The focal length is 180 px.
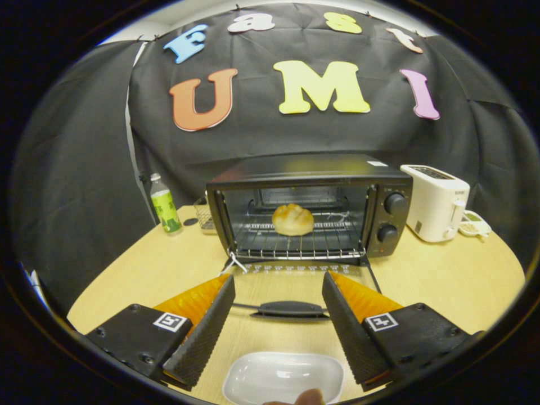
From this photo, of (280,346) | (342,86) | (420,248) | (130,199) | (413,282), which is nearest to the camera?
(280,346)

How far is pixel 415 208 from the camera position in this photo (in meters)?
0.345

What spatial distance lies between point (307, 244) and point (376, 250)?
0.430 ft

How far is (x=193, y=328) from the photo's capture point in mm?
66

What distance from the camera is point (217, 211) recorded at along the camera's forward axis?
12.09 inches

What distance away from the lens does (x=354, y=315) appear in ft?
0.240

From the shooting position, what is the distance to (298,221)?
29.6 centimetres

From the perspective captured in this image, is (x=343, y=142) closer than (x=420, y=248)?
No

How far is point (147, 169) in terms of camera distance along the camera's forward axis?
0.743 m

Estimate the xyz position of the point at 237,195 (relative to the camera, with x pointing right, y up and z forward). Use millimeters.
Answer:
(-65, 16, 364)

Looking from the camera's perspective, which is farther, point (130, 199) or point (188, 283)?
point (130, 199)

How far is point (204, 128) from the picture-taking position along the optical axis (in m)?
0.647

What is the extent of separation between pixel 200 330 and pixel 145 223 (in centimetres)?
92.4

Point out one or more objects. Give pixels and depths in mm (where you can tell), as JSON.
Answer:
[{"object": "door handle", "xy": [289, 308], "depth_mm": 197}, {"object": "round golden bread roll", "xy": [293, 220], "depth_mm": 296}, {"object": "wooden table", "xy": [450, 280]}, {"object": "white pop-up toaster", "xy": [435, 203], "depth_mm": 268}, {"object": "white dish", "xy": [284, 377]}, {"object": "wire rack", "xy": [303, 244]}]

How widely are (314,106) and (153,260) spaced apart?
0.769 meters

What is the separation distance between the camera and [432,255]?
0.264 meters

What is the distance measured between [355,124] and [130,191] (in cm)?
101.7

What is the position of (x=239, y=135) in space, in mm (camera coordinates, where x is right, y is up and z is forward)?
(-117, 289, 642)
